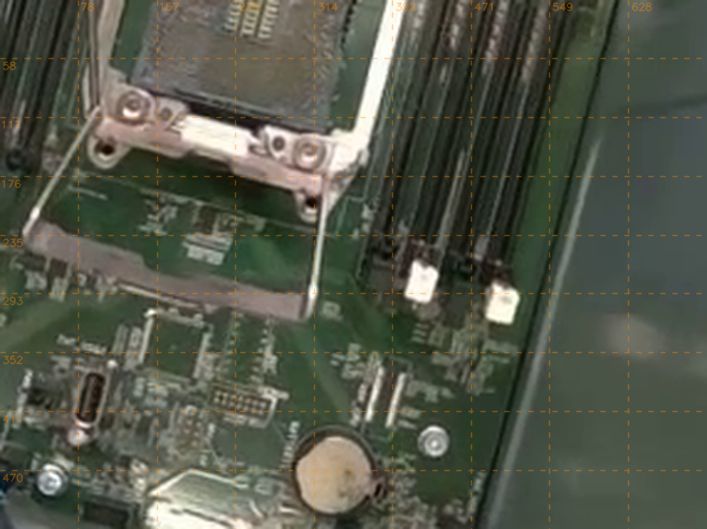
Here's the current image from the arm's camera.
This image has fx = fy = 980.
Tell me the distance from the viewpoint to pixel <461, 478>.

Close to 26.7 centimeters.

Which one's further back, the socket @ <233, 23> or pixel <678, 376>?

It's the socket @ <233, 23>.

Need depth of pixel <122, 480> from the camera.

I'd estimate 25.6 centimeters.

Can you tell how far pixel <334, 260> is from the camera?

25.9 centimeters from the camera.

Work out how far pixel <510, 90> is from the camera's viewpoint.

The depth is 25.7 centimeters.

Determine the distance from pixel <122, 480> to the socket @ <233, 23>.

I'd say 12.4 centimeters.

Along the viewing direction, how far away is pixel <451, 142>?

Depth: 25.8 centimeters.

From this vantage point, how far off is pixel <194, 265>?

I'd estimate 25.5 centimeters.

